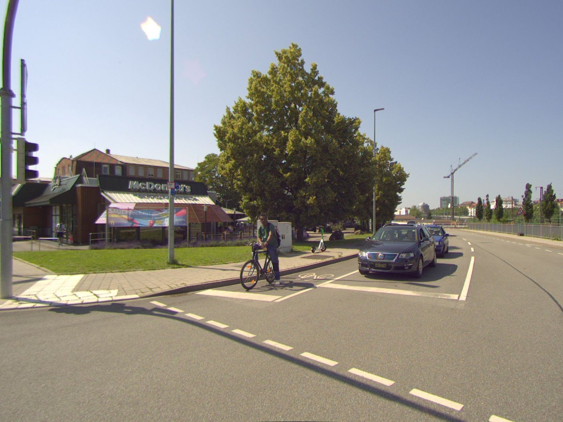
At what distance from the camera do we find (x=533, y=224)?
32.3m

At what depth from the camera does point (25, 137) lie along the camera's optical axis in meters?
7.20

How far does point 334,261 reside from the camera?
12.4 m

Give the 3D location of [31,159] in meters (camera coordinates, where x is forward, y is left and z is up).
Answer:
(7.20, 5.01, 0.99)

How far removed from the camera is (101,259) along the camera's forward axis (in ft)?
36.0

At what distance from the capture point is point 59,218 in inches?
1068

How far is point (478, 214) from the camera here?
67.1 meters

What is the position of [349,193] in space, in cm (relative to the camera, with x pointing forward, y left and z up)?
(2256, -452, 113)

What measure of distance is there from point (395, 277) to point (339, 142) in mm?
14063

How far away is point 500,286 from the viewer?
304 inches

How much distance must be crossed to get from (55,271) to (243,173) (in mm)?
13180

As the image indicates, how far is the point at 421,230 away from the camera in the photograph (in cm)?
1106

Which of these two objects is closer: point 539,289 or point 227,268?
point 539,289

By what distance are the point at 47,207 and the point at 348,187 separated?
30.7 meters

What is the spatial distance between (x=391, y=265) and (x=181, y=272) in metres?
5.54

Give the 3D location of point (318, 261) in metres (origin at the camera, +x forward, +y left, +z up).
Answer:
(12.50, -1.37, -1.75)

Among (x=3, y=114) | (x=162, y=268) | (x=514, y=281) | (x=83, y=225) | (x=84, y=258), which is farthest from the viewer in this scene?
(x=83, y=225)

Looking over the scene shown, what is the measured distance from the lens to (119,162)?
73337 mm

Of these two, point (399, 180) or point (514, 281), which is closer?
point (514, 281)

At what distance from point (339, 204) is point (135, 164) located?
64.6 m

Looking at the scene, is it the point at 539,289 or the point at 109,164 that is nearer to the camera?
the point at 539,289

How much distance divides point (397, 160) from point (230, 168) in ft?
76.0

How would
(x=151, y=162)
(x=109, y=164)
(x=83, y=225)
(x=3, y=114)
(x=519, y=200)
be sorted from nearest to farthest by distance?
(x=3, y=114)
(x=83, y=225)
(x=519, y=200)
(x=109, y=164)
(x=151, y=162)
